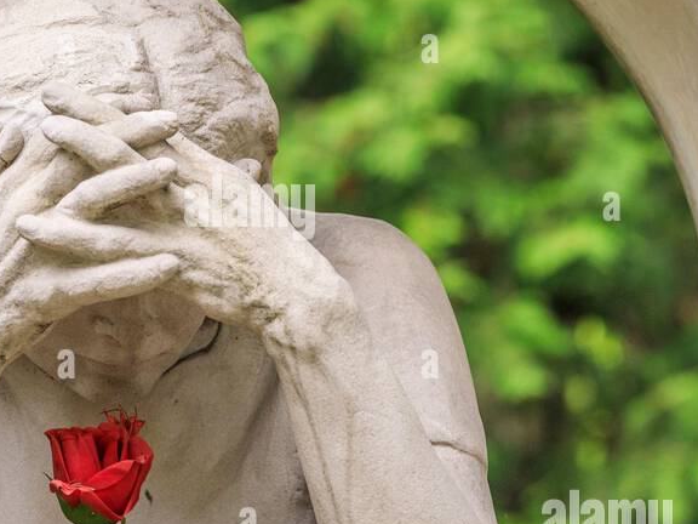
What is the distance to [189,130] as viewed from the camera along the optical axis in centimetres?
564

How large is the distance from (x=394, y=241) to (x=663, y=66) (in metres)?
0.76

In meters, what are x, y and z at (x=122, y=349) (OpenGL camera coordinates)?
(-0.47, -0.18, -5.86)

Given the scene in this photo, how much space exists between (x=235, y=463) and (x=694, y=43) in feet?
4.45

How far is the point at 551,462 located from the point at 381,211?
1.30m

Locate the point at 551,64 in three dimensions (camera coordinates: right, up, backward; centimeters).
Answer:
(83, 81, -1169)

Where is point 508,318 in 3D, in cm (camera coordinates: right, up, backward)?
(64, -23, -1148)

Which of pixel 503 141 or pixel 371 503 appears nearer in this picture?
pixel 371 503

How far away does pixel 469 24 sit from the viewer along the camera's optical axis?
11470 mm

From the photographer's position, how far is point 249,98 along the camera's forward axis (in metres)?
5.79

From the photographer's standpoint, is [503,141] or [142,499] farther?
[503,141]

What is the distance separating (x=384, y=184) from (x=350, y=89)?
2.55 feet

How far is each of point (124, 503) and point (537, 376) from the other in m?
5.85

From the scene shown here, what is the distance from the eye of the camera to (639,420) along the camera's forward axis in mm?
11650

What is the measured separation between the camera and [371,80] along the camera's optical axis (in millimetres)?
11863

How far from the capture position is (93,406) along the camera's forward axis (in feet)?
20.1

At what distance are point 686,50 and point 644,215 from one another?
18.3ft

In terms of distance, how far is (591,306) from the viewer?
1218cm

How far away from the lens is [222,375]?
6.22 m

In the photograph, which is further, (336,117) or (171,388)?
(336,117)

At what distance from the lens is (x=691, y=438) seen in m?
11.5
